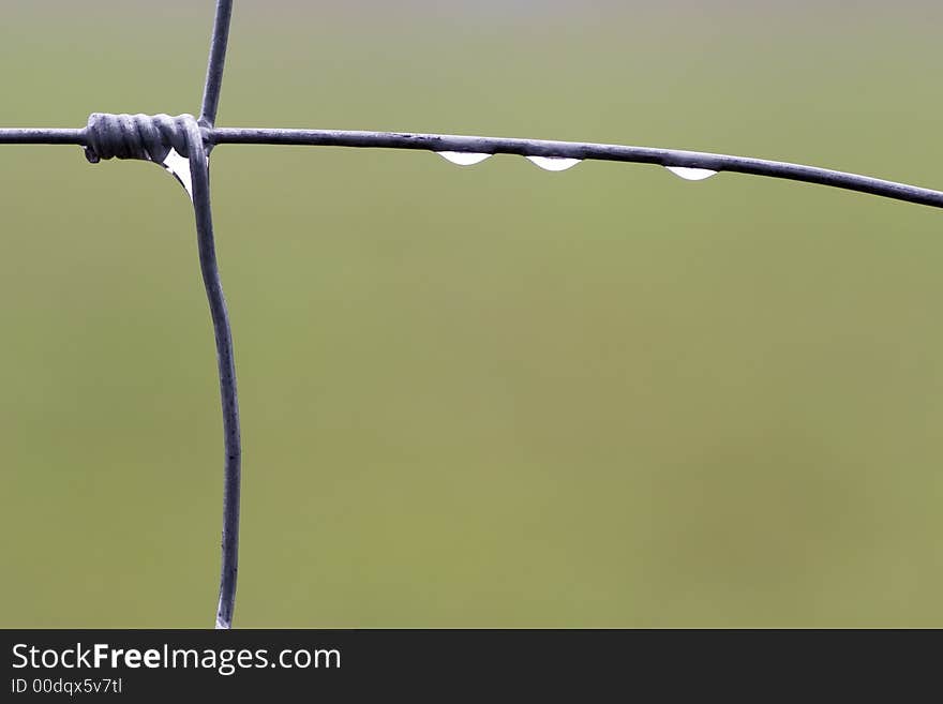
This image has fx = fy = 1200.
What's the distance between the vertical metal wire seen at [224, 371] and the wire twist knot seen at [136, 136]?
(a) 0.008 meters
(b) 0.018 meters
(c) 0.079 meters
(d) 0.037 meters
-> d
